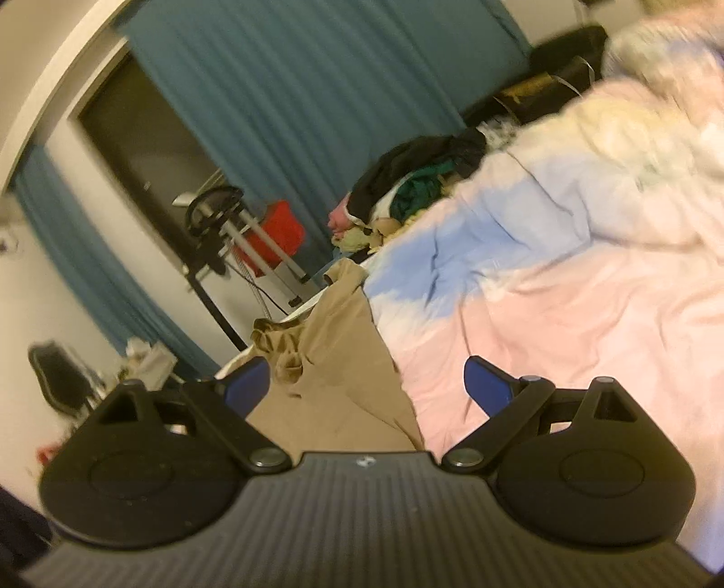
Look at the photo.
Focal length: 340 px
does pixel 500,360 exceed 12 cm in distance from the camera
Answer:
Yes.
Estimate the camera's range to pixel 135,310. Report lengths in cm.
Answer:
168 cm.
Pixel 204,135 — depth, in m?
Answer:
1.39 m.
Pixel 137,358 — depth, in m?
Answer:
1.58 m.
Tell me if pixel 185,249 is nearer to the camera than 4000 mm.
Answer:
Yes.
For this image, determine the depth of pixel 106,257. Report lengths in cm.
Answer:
156 cm.
